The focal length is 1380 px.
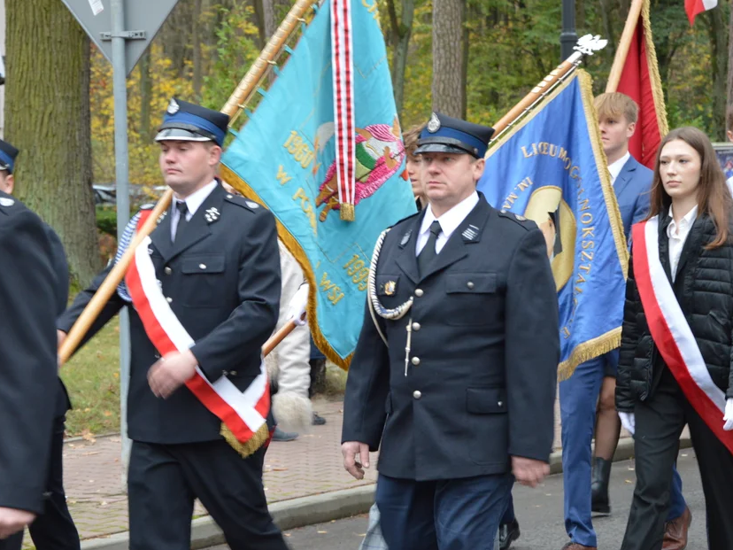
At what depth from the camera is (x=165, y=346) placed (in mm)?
4970

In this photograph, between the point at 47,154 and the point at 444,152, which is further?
the point at 47,154

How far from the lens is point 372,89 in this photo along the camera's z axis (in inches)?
269

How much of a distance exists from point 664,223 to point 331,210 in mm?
1722

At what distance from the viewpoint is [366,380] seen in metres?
5.03

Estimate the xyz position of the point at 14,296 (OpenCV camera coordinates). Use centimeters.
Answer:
(-86, 5, 336)

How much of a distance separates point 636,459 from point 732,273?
836 mm

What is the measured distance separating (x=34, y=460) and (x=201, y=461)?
5.55ft

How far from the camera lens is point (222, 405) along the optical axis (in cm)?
495

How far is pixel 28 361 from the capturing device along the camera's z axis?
3342 mm

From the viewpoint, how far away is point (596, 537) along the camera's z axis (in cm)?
703

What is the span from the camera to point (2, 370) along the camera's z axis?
332cm

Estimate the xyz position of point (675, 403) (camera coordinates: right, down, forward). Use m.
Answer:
(1.24, 0.52, 5.54)

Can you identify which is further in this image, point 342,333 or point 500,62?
point 500,62

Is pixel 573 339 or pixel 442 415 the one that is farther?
pixel 573 339

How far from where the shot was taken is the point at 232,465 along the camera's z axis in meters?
4.99

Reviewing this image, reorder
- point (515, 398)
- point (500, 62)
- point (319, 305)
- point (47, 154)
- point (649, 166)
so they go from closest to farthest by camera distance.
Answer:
point (515, 398) < point (319, 305) < point (649, 166) < point (47, 154) < point (500, 62)

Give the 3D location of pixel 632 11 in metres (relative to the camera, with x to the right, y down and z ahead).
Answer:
(1.66, -1.64, 8.62)

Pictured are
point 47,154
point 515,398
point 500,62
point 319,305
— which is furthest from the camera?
point 500,62

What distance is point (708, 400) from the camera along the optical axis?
5453mm

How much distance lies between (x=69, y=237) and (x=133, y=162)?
2178 centimetres

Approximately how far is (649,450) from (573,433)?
131 centimetres

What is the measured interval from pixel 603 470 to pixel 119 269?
3350 mm
